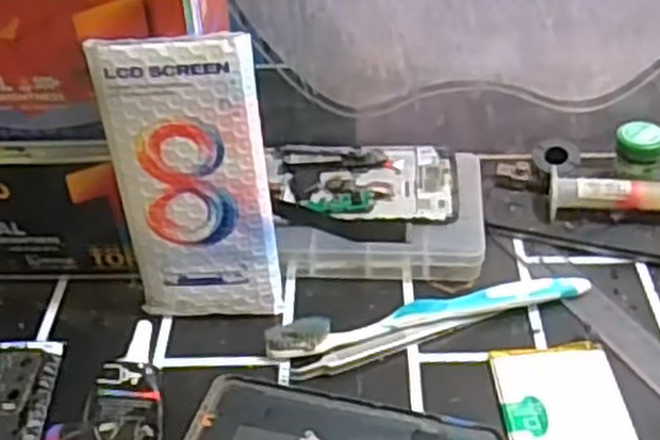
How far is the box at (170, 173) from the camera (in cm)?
45.3
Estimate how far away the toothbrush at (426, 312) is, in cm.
48.1
